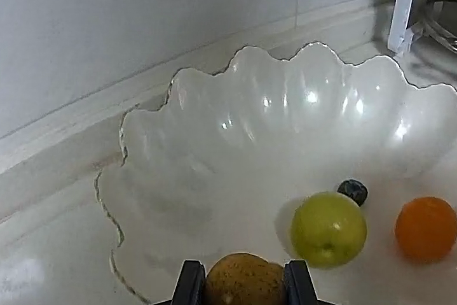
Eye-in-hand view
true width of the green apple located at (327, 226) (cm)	4.6
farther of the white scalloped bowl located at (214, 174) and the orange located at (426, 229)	white scalloped bowl
